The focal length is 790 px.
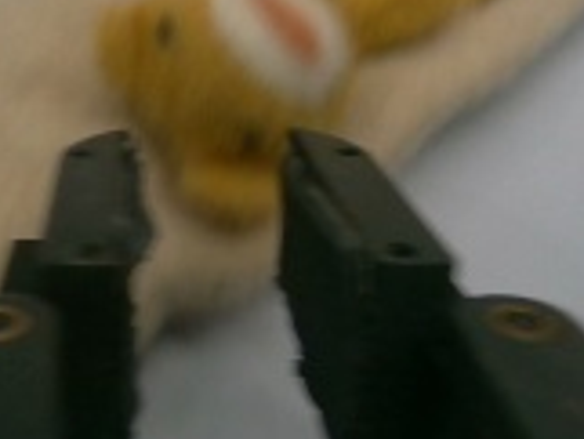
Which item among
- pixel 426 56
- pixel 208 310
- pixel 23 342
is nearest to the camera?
pixel 23 342

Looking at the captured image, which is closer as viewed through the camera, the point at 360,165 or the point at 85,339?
the point at 85,339

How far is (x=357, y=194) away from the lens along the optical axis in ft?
0.290

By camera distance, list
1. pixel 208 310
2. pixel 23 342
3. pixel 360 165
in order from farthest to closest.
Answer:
1. pixel 208 310
2. pixel 360 165
3. pixel 23 342

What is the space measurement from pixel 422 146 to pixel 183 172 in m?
0.060

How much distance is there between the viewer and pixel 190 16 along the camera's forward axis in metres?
0.120

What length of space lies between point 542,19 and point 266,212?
87 millimetres

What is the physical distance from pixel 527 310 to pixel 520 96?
10.7 cm

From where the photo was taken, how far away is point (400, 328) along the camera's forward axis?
7.8 centimetres

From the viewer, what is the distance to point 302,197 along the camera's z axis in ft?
0.298

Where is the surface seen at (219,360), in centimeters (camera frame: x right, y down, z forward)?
(-1.3, 2.3, 13.4)

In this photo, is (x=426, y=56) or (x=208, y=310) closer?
(x=208, y=310)

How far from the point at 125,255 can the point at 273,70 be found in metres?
0.053

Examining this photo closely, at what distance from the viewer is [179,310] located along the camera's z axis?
12.6 cm

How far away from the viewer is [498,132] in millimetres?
170

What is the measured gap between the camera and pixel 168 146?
0.128 metres

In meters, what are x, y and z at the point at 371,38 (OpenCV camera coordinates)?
(0.015, -0.035, 0.156)

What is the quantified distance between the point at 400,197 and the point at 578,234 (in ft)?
0.276

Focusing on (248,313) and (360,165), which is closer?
(360,165)

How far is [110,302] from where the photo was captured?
7.4 cm

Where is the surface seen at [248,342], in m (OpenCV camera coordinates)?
(-0.008, 0.020, 0.134)

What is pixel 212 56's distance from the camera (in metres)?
0.120
